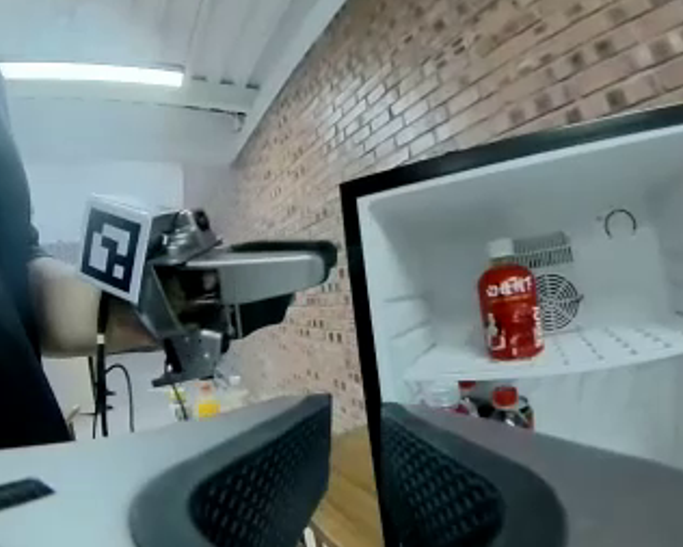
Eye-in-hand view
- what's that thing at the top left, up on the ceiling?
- it's a long, bright ceiling light.
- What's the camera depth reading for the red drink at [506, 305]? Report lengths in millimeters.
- Depth: 345 mm.
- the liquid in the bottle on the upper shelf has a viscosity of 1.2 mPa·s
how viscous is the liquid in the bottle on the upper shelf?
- 1.2 mPa·s
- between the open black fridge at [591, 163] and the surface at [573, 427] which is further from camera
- Probably the surface at [573, 427].
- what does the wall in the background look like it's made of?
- it looks like it's made of brick.
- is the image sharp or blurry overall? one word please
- blurry
